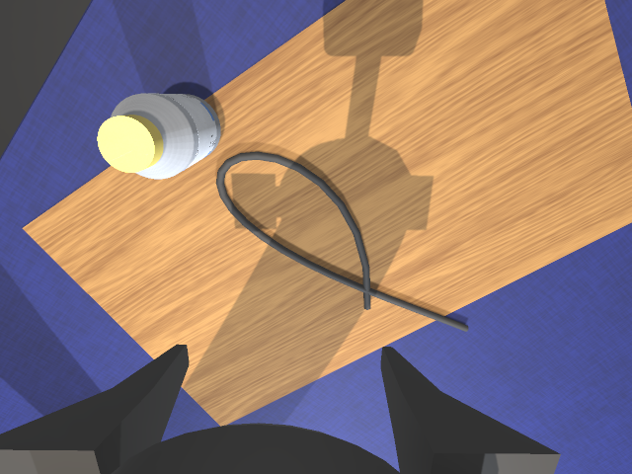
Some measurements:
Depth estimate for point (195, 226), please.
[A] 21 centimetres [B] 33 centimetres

B

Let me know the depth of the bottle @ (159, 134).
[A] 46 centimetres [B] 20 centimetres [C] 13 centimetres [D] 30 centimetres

B

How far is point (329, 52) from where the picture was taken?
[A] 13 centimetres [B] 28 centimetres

B

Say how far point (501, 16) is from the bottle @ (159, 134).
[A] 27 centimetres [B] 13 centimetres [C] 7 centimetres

A

